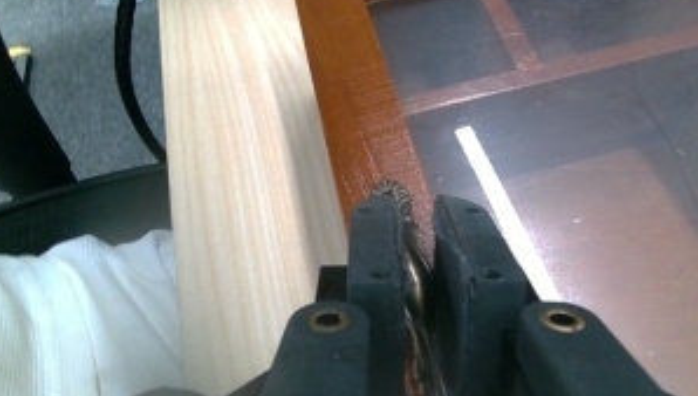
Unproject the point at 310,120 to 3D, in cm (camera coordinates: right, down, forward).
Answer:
(-1.7, -3.3, 22.3)

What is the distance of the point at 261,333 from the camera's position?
17.7cm

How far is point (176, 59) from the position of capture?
10.04 inches

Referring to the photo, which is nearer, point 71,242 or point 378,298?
point 378,298

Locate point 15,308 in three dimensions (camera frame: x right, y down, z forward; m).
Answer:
(-0.161, 0.053, 0.249)

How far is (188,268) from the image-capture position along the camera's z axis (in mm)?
195

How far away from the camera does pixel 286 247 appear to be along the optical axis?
0.634 ft

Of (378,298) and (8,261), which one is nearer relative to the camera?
(378,298)

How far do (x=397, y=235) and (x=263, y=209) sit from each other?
0.390ft

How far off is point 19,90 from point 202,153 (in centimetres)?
23.5

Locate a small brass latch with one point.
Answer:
[413,280]

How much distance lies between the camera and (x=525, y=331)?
69 mm

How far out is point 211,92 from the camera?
9.45 inches

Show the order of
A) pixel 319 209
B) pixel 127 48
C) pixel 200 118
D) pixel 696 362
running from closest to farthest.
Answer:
pixel 696 362 → pixel 319 209 → pixel 200 118 → pixel 127 48

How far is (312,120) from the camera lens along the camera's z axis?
223mm

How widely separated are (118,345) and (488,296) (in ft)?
0.746

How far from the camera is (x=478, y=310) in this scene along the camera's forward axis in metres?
0.077

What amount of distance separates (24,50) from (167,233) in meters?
1.275
